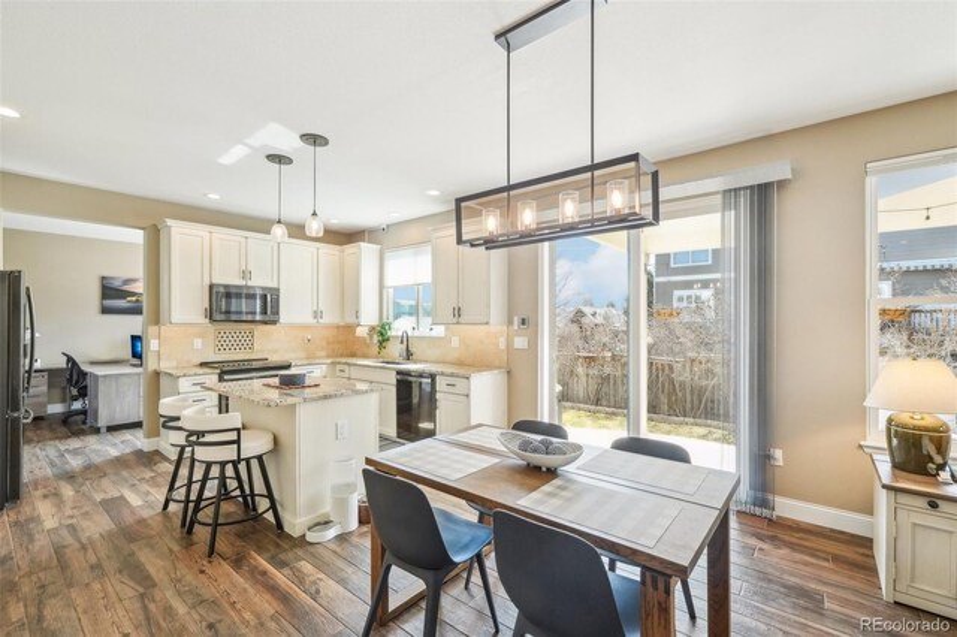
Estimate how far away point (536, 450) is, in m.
1.97
